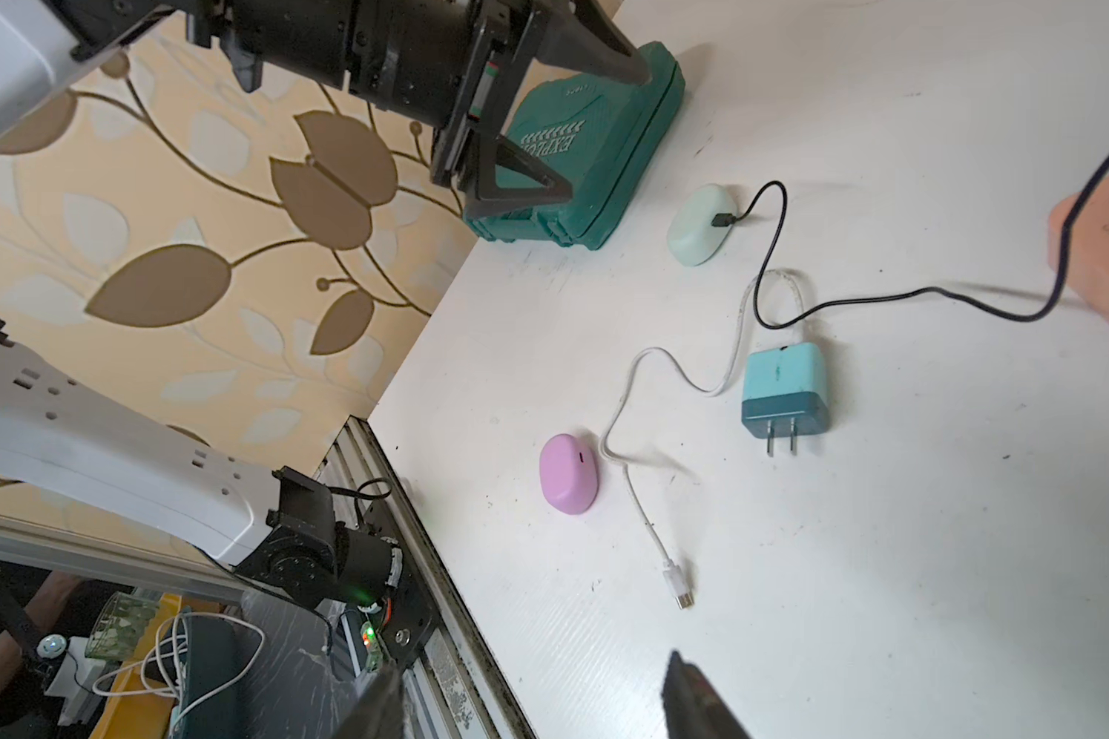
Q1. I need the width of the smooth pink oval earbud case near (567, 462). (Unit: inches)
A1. I'd estimate 1.7 inches.

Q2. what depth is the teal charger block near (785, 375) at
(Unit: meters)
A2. Its depth is about 0.280 meters.

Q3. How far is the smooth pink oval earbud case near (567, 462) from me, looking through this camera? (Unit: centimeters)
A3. 37.3 centimeters, roughly.

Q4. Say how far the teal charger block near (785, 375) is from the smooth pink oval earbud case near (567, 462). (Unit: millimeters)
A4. Roughly 156 millimeters in a straight line.

